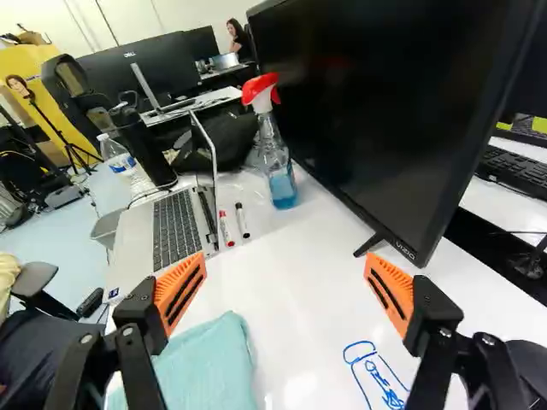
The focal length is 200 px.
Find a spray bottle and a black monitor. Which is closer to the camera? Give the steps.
Spray bottle: pixel (259, 90), depth ≈ 35.8 cm
Black monitor: pixel (394, 85), depth ≈ 20.3 cm
Comparison: 20.3 < 35.8
Closer to the camera: black monitor
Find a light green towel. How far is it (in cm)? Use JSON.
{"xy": [203, 367], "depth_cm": 26.6}
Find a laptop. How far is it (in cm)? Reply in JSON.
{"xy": [162, 231], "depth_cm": 50.3}
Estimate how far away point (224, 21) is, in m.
3.592
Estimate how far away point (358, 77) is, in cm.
24.1
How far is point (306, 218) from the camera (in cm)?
46.2
